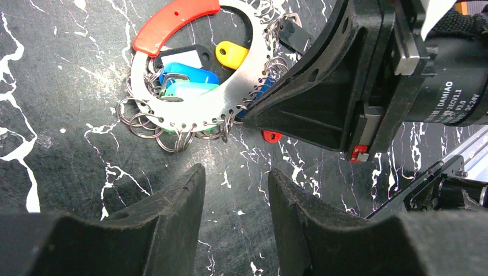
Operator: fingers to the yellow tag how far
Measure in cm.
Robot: 10.4 cm.
